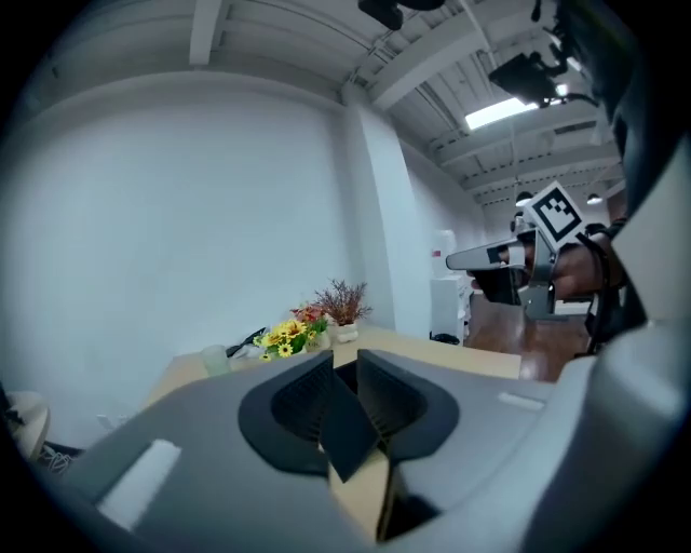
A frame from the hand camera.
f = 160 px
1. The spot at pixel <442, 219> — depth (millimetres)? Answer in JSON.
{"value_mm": 2444}
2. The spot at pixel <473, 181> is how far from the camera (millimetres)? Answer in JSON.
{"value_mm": 3323}
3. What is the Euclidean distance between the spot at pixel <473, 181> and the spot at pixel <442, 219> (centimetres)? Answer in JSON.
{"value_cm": 249.8}
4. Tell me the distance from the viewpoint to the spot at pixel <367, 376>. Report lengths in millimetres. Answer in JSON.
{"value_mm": 96}
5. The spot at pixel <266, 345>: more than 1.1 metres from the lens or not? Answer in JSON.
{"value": false}
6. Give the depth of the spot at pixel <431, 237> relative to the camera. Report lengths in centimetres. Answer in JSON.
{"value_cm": 154.0}
